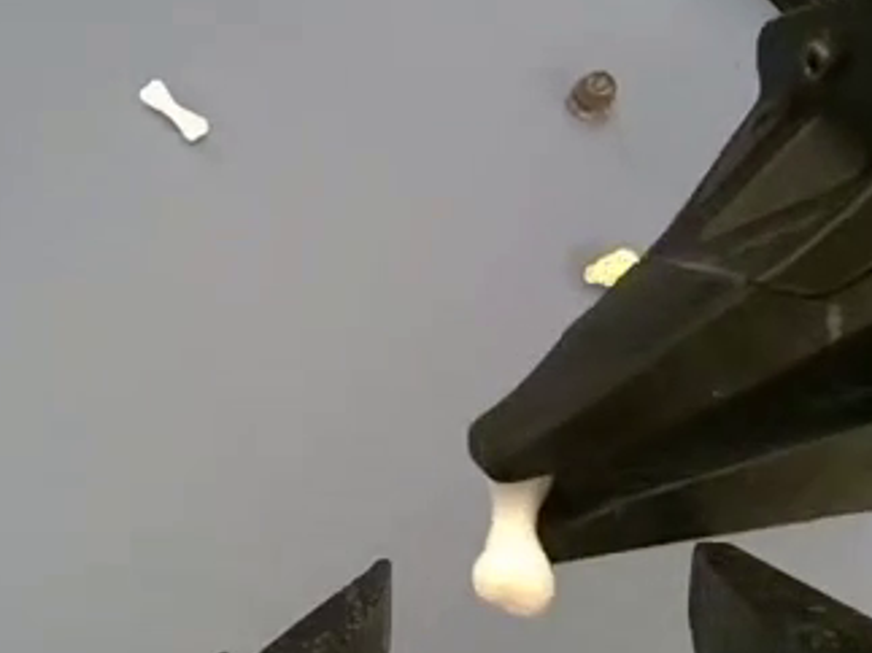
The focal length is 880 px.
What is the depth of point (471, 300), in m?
0.328
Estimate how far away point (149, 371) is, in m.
0.268
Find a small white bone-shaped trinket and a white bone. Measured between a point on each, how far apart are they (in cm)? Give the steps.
Small white bone-shaped trinket: pixel (508, 546), depth ≈ 9.9 cm
White bone: pixel (174, 109), depth ≈ 30.4 cm
Gap across the image ≈ 16.1 cm
Depth gap = 30.4 - 9.9 = 20.5 cm
Distance = √(gap across the image² + depth gap²) = √(16.1² + 20.5²) = 26.1 cm
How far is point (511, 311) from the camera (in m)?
0.333
